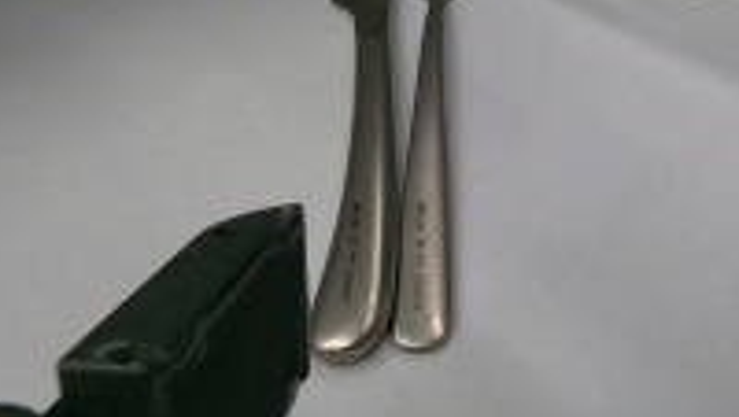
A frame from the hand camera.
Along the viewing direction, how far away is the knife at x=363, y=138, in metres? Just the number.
0.211
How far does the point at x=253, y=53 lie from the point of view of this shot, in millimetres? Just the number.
258
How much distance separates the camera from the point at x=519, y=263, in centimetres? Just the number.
17.5
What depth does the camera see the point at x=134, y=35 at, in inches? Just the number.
11.1
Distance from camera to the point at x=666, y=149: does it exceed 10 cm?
yes
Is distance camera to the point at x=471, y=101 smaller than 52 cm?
yes
